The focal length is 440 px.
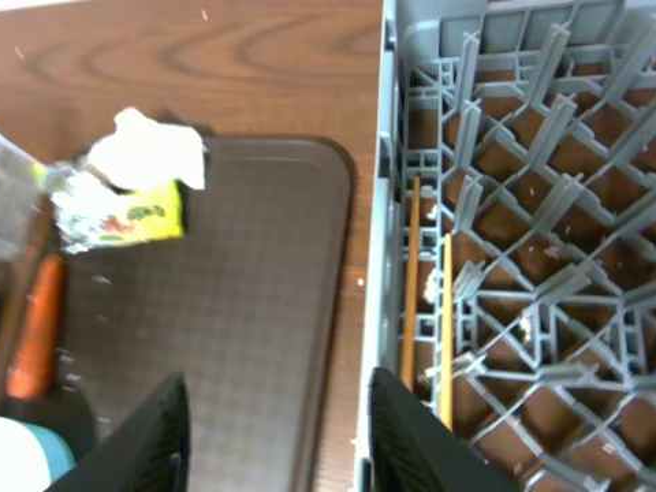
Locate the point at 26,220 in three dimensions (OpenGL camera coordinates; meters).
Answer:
(-0.316, 0.027, -0.433)

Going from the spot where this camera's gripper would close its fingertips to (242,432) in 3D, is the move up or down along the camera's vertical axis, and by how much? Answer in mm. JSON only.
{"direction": "down", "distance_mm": 111}

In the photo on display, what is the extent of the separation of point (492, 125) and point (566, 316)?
15.2 cm

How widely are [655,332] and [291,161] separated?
294 mm

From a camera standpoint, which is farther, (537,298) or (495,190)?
(495,190)

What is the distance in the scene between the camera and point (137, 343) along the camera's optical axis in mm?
378

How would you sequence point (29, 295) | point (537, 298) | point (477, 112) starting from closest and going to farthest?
point (477, 112), point (537, 298), point (29, 295)

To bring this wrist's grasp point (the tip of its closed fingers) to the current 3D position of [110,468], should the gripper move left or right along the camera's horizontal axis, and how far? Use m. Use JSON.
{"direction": "left", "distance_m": 0.019}

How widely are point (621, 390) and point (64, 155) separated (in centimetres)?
53.9

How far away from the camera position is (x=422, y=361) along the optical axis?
1.079ft

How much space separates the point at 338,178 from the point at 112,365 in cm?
25.9

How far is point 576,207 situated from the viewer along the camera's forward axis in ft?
1.14

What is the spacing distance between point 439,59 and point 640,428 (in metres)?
0.30

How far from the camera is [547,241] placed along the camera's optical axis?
341mm

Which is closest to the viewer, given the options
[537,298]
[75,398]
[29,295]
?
[537,298]

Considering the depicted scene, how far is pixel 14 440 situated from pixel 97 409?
2.52 inches

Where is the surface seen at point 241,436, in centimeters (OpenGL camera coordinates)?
(-6.8, -14.9, -34.1)

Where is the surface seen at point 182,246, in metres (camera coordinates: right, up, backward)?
(-0.135, -0.001, -0.398)

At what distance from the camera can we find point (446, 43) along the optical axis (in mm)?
372

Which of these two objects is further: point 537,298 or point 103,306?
point 103,306

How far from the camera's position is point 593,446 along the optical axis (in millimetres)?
299

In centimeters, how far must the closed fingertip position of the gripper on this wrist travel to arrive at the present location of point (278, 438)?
26.8

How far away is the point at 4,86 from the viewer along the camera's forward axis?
1.687 ft

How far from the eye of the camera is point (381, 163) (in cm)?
29.0

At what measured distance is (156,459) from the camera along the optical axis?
70 millimetres

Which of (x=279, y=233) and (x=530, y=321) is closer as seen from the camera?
(x=530, y=321)

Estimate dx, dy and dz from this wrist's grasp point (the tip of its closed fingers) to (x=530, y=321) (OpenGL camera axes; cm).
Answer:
(14.8, -1.8, -22.4)
